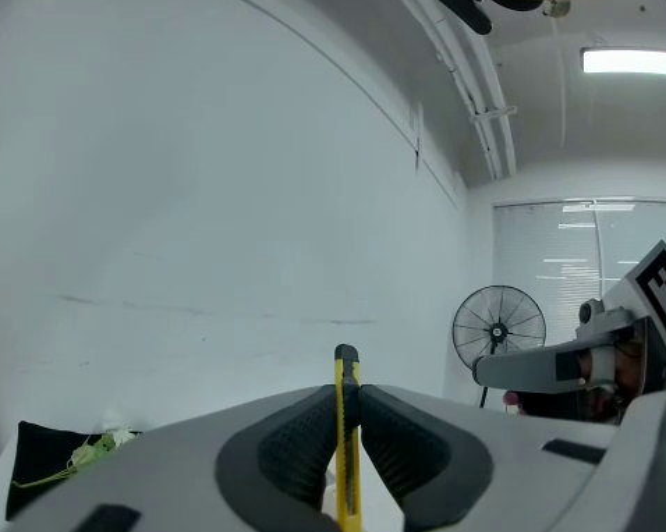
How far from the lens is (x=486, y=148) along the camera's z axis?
5.238 feet

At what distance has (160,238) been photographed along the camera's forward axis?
0.398m

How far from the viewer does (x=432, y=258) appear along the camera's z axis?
1354mm

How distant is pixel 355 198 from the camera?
0.833m

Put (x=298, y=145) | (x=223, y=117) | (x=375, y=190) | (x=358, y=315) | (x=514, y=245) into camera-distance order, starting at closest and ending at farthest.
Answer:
(x=223, y=117)
(x=298, y=145)
(x=358, y=315)
(x=375, y=190)
(x=514, y=245)

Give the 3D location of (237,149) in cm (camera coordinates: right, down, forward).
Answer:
(-25.8, -31.7, 51.5)

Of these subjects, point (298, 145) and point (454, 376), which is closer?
point (298, 145)

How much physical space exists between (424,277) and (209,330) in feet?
3.919

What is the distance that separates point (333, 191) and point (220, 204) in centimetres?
39.8

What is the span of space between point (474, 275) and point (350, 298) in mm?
1846

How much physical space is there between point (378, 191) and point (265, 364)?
0.838 metres

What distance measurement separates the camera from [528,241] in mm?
1654

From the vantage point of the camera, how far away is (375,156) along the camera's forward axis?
36.71 inches

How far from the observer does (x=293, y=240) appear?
2.077 ft

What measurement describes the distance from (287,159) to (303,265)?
33.5cm

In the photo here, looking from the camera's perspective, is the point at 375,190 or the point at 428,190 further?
the point at 428,190

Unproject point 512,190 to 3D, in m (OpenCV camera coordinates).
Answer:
(1.948, -0.886, 1.827)

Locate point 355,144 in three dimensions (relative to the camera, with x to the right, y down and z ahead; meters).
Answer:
(0.093, -0.524, 0.840)

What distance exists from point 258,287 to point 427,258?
109.9cm

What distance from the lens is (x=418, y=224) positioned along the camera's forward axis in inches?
47.79

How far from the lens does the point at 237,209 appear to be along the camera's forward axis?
520 millimetres

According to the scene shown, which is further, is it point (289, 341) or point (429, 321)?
point (429, 321)

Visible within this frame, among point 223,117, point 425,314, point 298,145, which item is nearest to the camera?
point 223,117
